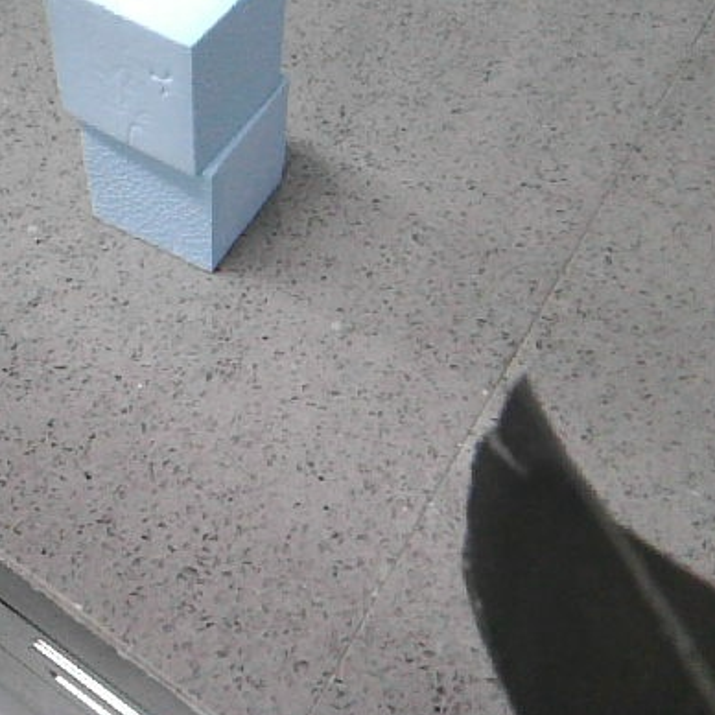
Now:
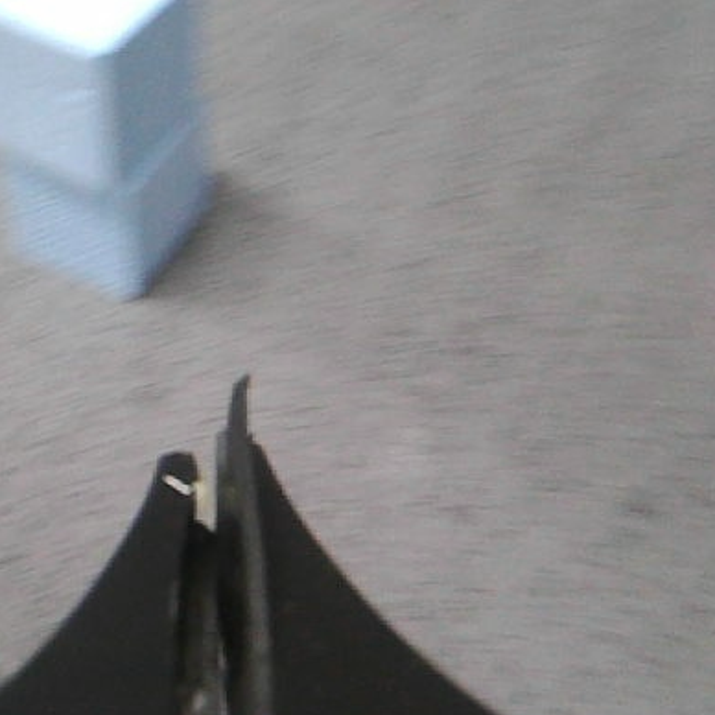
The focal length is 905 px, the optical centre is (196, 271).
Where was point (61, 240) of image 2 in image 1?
[146, 209]
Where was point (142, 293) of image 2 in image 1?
[219, 266]
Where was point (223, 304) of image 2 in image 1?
[302, 279]
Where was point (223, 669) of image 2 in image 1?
on the gripper
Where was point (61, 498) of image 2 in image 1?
[148, 464]
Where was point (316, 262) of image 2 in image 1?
[393, 240]
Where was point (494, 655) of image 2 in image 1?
hidden
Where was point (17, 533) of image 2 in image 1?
[106, 496]
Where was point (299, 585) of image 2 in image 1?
on the gripper
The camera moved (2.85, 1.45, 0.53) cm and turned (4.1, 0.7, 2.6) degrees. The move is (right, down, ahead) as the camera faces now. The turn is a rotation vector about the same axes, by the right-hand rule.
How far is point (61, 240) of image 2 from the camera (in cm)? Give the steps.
In image 1: (146, 209)
Lens distortion: small
Without the rotation = (146, 209) rotated by (-4.1, -0.7, -2.6) degrees = (134, 276)
Parallax in x = 134 - 61 = 73 px
Pixels from centre = 134 - 196 = -62 px
Depth = (focal length * move right - pixels from centre * move ahead) / parallax = (905 * 2.85 - (-62) * 0.53) / 73 = (2579.25 - (-32.86)) / 73 = 2612.11 / 73 = 35.8 cm
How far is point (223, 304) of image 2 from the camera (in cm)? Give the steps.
In image 1: (302, 279)
Lens distortion: small
Without the rotation = (302, 279) rotated by (-4.1, -0.7, -2.6) degrees = (293, 339)
Parallax in x = 293 - 223 = 70 px
Pixels from centre = 293 - 196 = 97 px
Depth = (focal length * move right - pixels from centre * move ahead) / parallax = (905 * 2.85 - 97 * 0.53) / 70 = (2579.25 - 51.41) / 70 = 2527.84 / 70 = 36.1 cm
